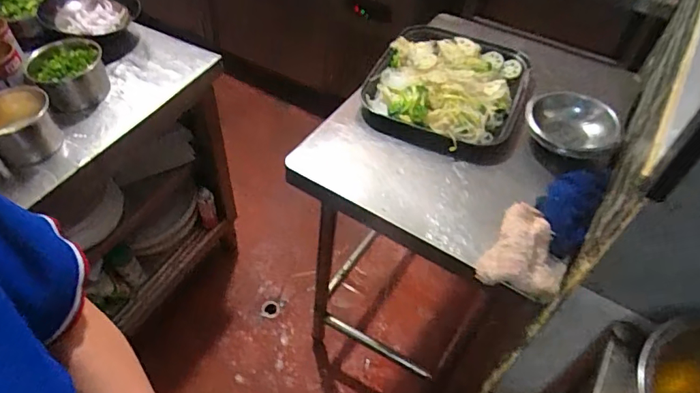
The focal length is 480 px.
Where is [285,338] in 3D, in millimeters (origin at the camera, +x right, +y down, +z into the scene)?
(-205, 448, 1514)

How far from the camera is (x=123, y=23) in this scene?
4.116 ft

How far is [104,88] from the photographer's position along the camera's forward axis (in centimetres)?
108.1

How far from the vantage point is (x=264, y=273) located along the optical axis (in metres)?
1.682

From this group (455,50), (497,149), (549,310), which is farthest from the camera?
(455,50)

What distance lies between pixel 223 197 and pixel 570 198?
1056 millimetres

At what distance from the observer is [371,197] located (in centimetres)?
85.4

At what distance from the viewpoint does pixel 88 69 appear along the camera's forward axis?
1.018 m

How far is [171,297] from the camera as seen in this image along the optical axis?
1.534 meters

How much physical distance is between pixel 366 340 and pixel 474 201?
629 mm

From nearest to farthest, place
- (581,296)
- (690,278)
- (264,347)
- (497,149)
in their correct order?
(690,278) < (581,296) < (497,149) < (264,347)

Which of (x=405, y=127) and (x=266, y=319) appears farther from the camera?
(x=266, y=319)

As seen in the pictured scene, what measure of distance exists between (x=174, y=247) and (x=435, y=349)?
86.0 cm

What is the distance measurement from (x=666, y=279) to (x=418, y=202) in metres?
0.361

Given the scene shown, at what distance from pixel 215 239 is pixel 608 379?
1225 mm

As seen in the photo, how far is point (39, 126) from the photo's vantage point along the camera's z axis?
0.940 m

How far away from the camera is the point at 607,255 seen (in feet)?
2.276

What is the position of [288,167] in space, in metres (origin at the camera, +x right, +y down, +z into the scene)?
(-0.116, -0.055, 0.893)

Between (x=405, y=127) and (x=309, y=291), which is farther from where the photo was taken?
(x=309, y=291)

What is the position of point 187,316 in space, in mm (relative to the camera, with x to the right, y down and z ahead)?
(-534, 394, 1545)

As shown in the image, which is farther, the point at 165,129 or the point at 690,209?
the point at 165,129

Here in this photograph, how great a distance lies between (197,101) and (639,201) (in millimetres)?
994

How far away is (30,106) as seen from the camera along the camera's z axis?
3.066ft
